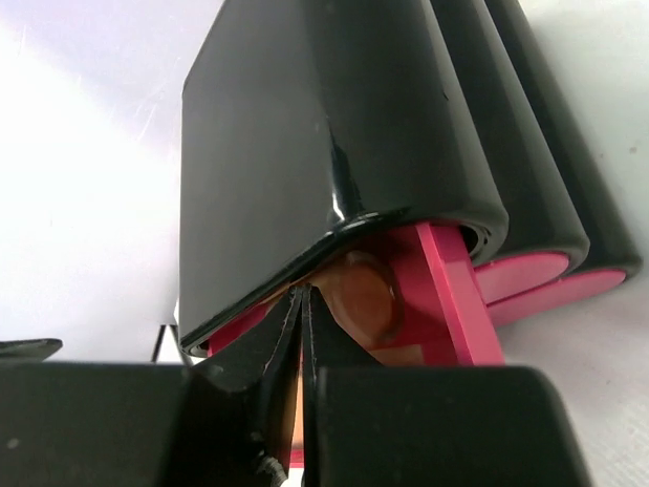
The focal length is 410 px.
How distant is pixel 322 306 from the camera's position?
0.119 m

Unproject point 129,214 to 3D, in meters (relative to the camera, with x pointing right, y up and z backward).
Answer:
(-0.364, 0.054, -0.760)

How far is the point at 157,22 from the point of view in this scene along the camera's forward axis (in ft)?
2.184

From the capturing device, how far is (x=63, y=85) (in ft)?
2.090

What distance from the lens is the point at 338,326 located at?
0.103 metres

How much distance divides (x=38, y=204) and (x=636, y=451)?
32.12 inches

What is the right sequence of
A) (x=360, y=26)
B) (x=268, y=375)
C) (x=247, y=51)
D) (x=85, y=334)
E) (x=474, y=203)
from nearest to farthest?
(x=268, y=375) < (x=474, y=203) < (x=360, y=26) < (x=247, y=51) < (x=85, y=334)

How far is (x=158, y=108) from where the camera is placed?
0.716 meters

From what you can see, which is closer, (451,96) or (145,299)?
(451,96)

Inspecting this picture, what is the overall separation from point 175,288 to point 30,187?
319 mm

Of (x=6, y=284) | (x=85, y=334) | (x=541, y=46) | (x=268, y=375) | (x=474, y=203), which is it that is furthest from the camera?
(x=85, y=334)

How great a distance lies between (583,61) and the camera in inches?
9.89

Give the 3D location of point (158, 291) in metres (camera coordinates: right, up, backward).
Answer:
(-0.344, -0.099, -0.847)

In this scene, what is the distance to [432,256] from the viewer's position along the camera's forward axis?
0.366 feet

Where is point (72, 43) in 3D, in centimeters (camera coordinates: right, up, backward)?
(-38.5, 30.6, -62.3)

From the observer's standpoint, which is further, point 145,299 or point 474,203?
point 145,299

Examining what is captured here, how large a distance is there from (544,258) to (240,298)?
11.9cm

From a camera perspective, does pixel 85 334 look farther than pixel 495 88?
Yes

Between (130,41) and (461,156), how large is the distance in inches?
28.06

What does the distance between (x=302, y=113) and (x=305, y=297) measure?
2.50 inches

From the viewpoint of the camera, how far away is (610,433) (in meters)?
0.209

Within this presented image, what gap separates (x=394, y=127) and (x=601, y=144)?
0.599ft

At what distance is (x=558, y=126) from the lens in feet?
0.689
